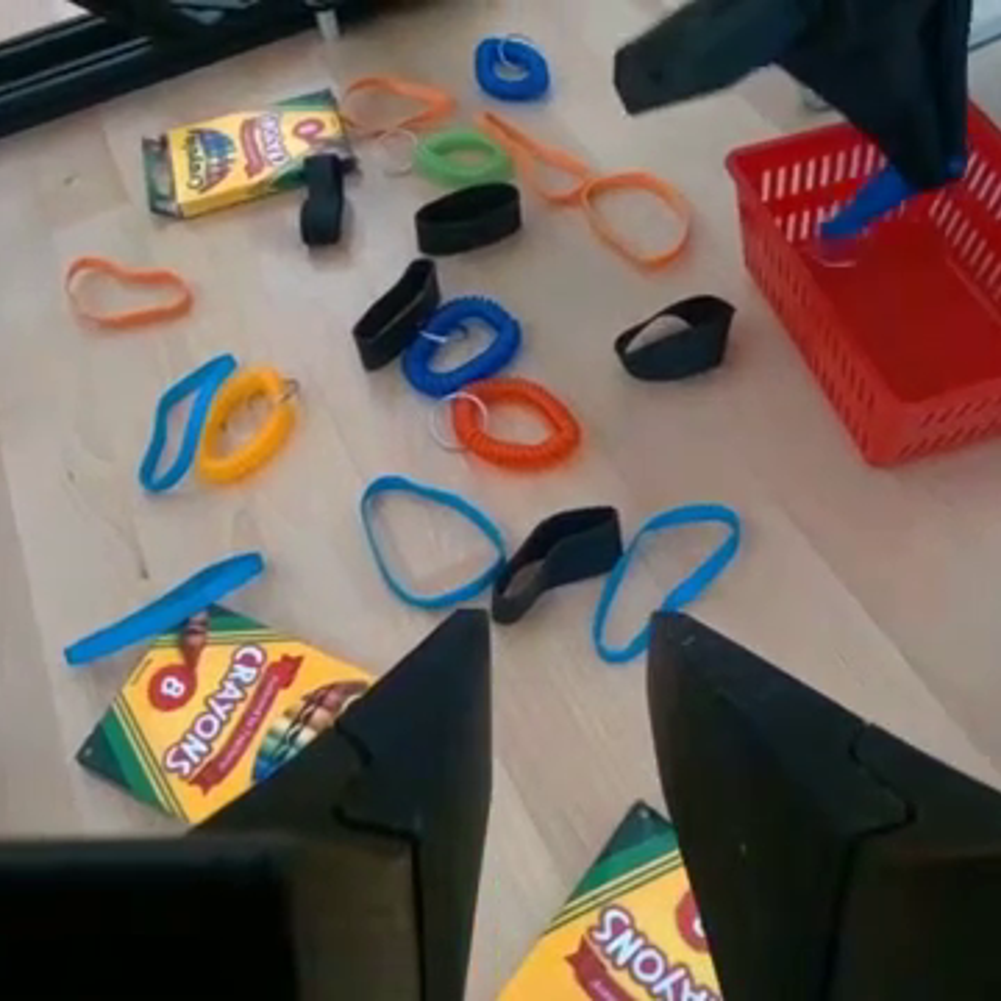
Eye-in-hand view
Judging from the image, how far is the orange coil near x=496, y=390 from the yellow cardboard crayon box near x=232, y=696, in cm? Round it.
17 centimetres

the orange coil near x=496, y=390 broader than 3 centimetres
yes

